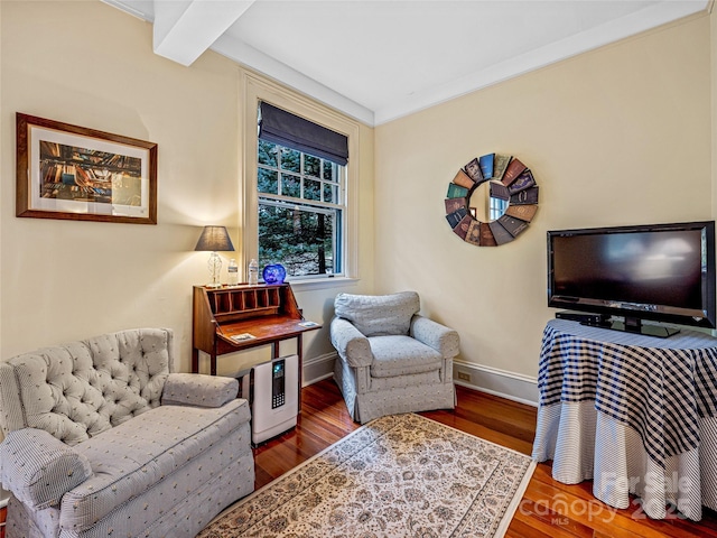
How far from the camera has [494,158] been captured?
9.08ft

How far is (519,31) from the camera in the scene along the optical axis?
233cm

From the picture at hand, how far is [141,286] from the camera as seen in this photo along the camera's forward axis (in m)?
2.04

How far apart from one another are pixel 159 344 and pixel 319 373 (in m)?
1.64

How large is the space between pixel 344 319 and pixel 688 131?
274 cm

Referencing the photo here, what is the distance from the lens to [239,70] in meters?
2.49

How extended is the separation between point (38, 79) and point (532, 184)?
3206 mm

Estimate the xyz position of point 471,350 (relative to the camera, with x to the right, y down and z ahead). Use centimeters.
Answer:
(105, 76, 301)

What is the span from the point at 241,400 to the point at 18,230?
1.42m

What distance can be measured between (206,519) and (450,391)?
1811 mm

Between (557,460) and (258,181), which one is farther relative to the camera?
(258,181)

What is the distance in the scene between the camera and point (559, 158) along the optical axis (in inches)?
98.1

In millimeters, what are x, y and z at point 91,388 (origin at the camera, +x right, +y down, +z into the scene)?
(-1314, 587, 1585)

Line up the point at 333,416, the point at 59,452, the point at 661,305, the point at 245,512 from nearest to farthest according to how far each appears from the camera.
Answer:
the point at 59,452 → the point at 245,512 → the point at 661,305 → the point at 333,416

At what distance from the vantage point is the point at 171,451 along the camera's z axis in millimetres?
1344

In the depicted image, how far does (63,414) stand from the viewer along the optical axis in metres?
1.44

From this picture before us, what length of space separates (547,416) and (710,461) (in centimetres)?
67

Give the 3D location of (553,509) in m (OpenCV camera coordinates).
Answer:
(0.97, 1.20, 1.61)

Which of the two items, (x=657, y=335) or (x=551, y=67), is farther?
(x=551, y=67)

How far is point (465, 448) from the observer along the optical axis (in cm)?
207

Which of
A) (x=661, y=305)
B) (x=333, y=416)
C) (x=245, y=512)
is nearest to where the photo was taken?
(x=245, y=512)

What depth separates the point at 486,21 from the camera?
7.26ft

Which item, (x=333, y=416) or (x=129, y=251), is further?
(x=333, y=416)
